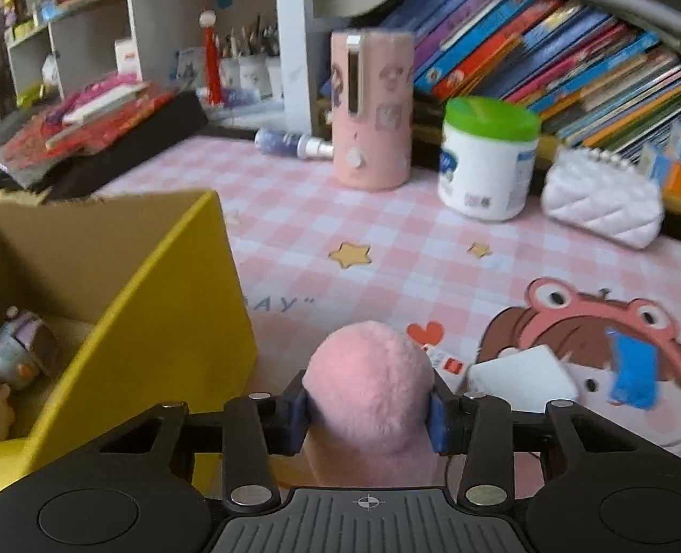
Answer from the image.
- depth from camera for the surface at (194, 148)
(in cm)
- 57.1 cm
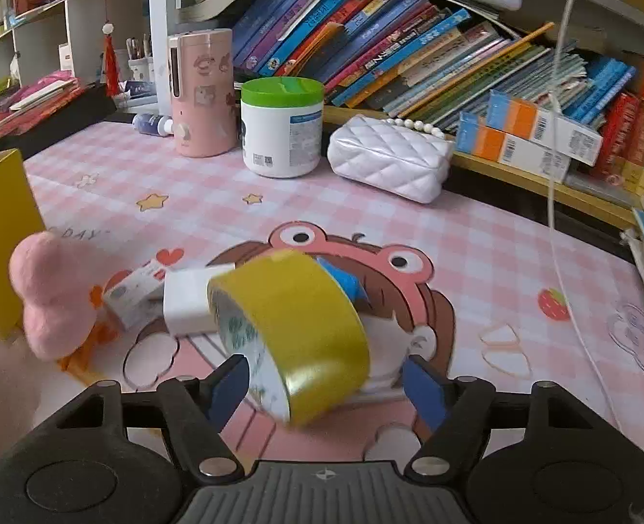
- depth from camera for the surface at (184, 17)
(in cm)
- 45.0 cm
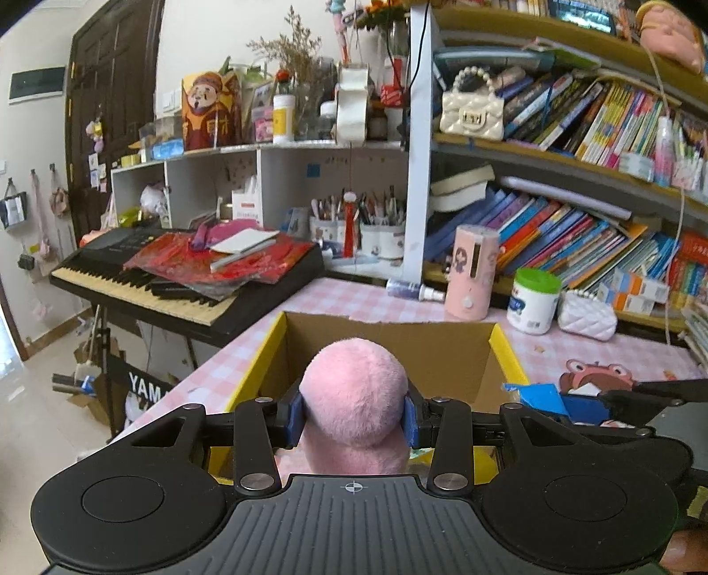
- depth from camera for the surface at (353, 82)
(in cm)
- 52.7 cm
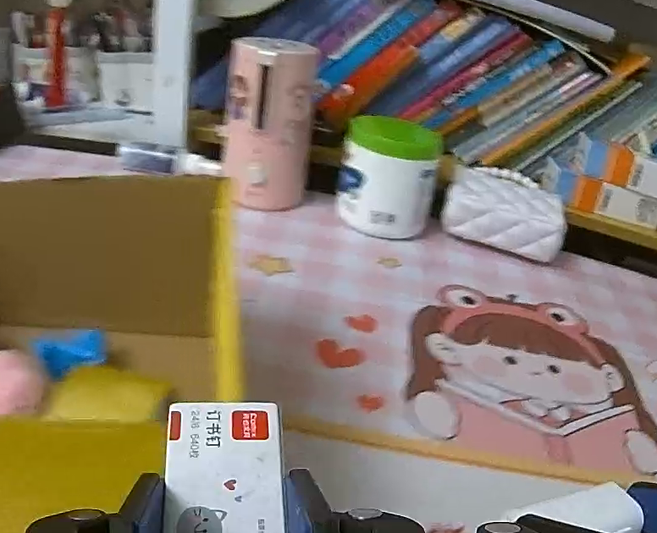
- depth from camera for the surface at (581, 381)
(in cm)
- 47.3 cm
